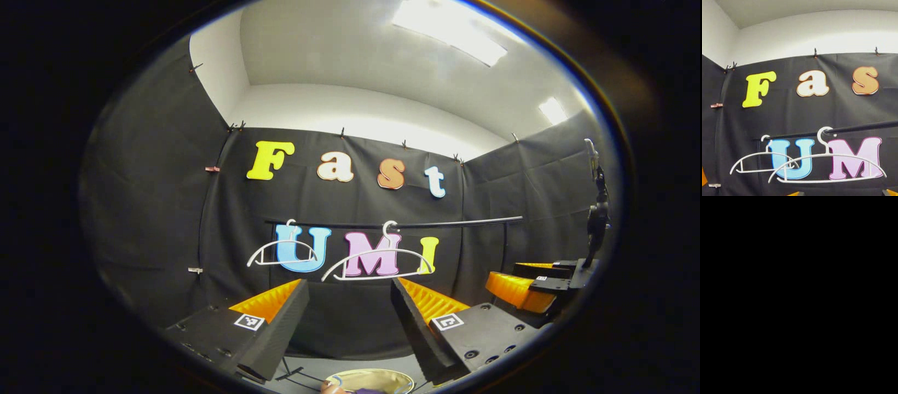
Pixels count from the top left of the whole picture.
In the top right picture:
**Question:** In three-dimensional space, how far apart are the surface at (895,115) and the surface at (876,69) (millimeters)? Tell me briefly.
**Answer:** Close to 391 mm.

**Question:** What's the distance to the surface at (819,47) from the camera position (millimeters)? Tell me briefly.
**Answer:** About 1338 mm from the camera.

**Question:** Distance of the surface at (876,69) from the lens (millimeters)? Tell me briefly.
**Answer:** Approximately 1001 mm.

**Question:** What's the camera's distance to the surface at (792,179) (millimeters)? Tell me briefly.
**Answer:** Roughly 838 mm.

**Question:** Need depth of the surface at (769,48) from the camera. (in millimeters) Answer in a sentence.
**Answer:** It's 1552 mm away.

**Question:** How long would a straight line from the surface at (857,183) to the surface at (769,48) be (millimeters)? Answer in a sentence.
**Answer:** I get 1533 mm.

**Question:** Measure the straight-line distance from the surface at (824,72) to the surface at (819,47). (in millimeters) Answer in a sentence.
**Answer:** That's roughly 389 mm.

